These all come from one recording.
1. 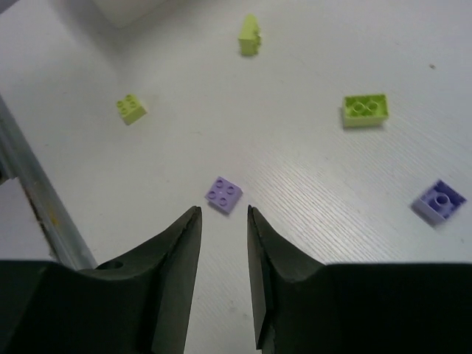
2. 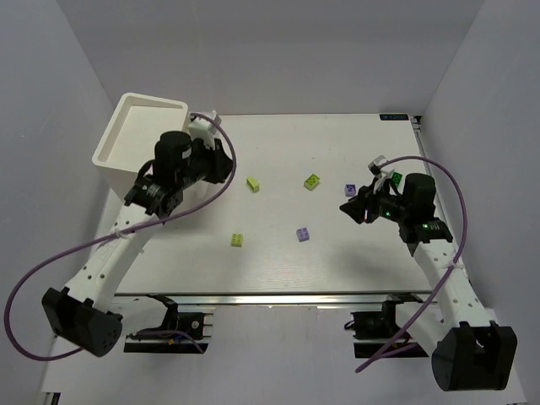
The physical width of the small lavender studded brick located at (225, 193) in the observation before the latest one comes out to 35 millimeters.
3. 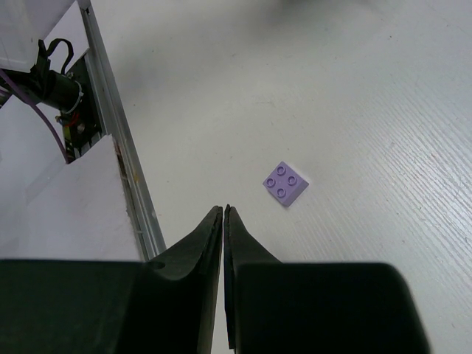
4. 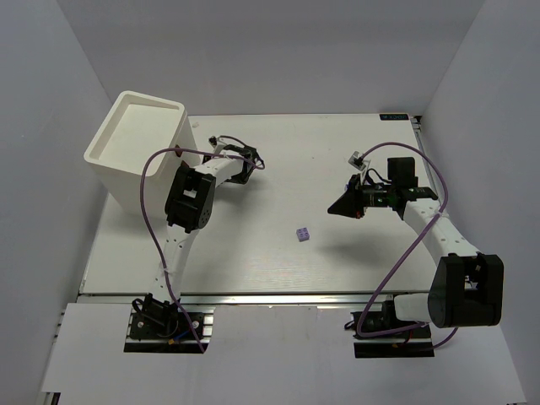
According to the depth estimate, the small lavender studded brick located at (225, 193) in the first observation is 339 millimeters from the camera.
